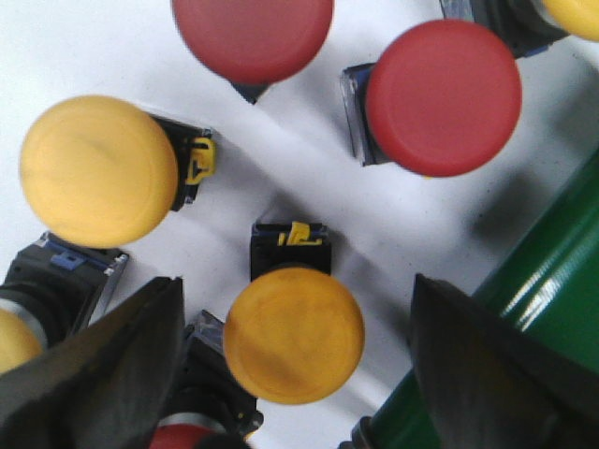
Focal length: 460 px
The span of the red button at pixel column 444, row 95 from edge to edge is 3.8 cm.
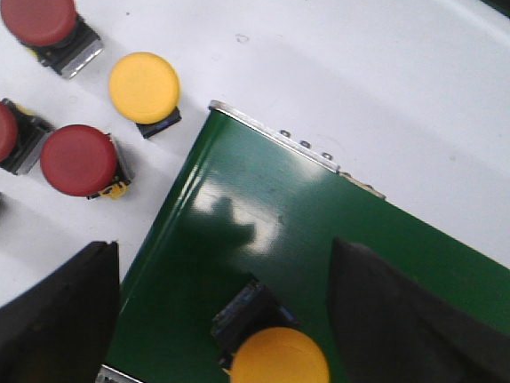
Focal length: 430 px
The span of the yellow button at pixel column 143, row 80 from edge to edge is 3.6 cm.
